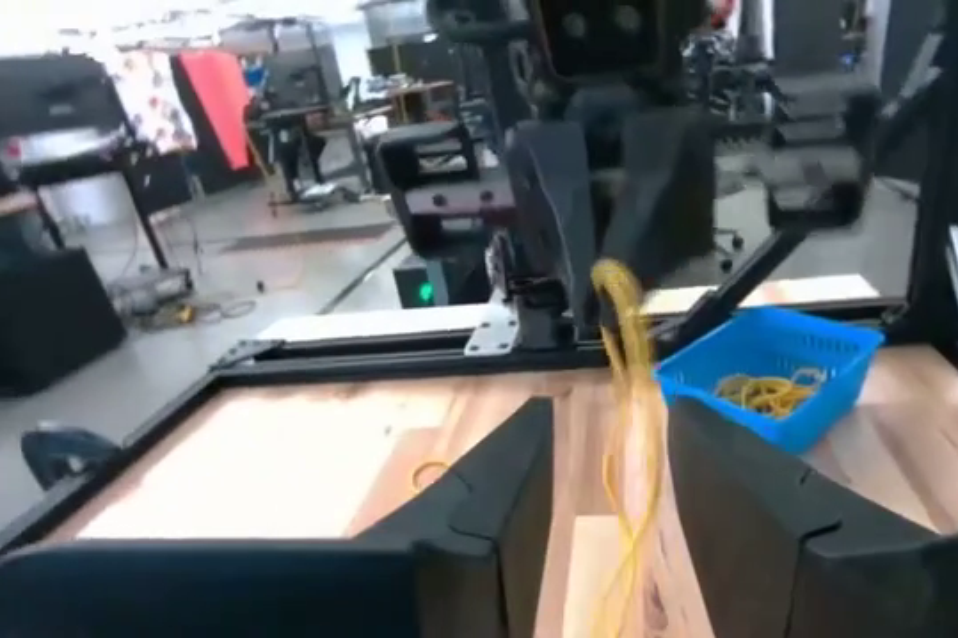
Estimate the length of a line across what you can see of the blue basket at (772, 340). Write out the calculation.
True size: about 12.4 cm
Opposite edges: (703, 337), (855, 401)
Size in pixels = sqrt((855 - 703)^2 + (401 - 337)^2) = 165 px
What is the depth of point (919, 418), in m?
0.43
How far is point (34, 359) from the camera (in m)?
2.70
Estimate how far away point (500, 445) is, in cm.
8.1
